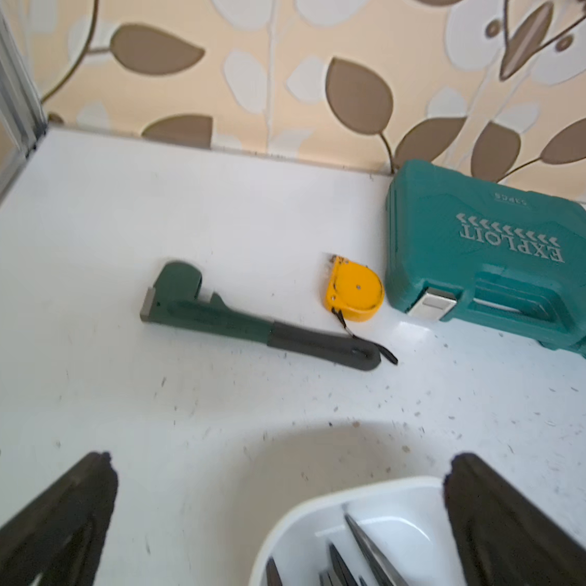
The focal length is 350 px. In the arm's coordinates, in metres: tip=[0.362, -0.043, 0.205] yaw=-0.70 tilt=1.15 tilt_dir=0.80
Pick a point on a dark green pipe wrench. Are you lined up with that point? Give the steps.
Dark green pipe wrench: pixel (174, 306)
Where the gripper would land if it went straight down: (240, 532)
Gap right in the picture: about -0.072 m
Gap up in the picture: about 0.157 m
Picture right, in the arm's axes = (cos(yaw), sin(yaw)) = (cos(-0.70), sin(-0.70)) = (0.765, -0.644)
Picture up, in the arm's axes = (-sin(yaw), cos(yaw)) = (0.644, 0.765)
Move = gap right * picture right + gap up * picture up = -0.072 * (0.765, -0.644) + 0.157 * (0.644, 0.765) = (0.046, 0.166) m
Goal = tip + move = (0.362, -0.043) + (0.046, 0.166) = (0.408, 0.123) m
Distance to move = sqrt(0.046^2 + 0.166^2) = 0.172 m
Lined up (within 0.02 m)? 0.172 >= 0.02, so no
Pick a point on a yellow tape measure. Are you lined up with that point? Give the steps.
Yellow tape measure: pixel (353, 293)
Where the gripper would land if it went straight down: (240, 532)
Gap right in the picture: about 0.100 m
Gap up in the picture: about 0.185 m
Picture right, in the arm's axes = (cos(yaw), sin(yaw)) = (cos(-0.70), sin(-0.70)) = (0.765, -0.644)
Picture up, in the arm's axes = (-sin(yaw), cos(yaw)) = (0.644, 0.765)
Move = gap right * picture right + gap up * picture up = 0.100 * (0.765, -0.644) + 0.185 * (0.644, 0.765) = (0.196, 0.077) m
Goal = tip + move = (0.362, -0.043) + (0.196, 0.077) = (0.558, 0.034) m
Distance to move = sqrt(0.196^2 + 0.077^2) = 0.211 m
Lined up (within 0.02 m)? 0.211 >= 0.02, so no
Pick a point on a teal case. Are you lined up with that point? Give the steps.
Teal case: pixel (492, 244)
Where the gripper would land if it went straight down: (240, 532)
Gap right in the picture: about 0.249 m
Gap up in the picture: about 0.236 m
Picture right, in the arm's axes = (cos(yaw), sin(yaw)) = (cos(-0.70), sin(-0.70)) = (0.765, -0.644)
Picture up, in the arm's axes = (-sin(yaw), cos(yaw)) = (0.644, 0.765)
Move = gap right * picture right + gap up * picture up = 0.249 * (0.765, -0.644) + 0.236 * (0.644, 0.765) = (0.342, 0.020) m
Goal = tip + move = (0.362, -0.043) + (0.342, 0.020) = (0.704, -0.023) m
Distance to move = sqrt(0.342^2 + 0.020^2) = 0.343 m
Lined up (within 0.02 m)? 0.343 >= 0.02, so no
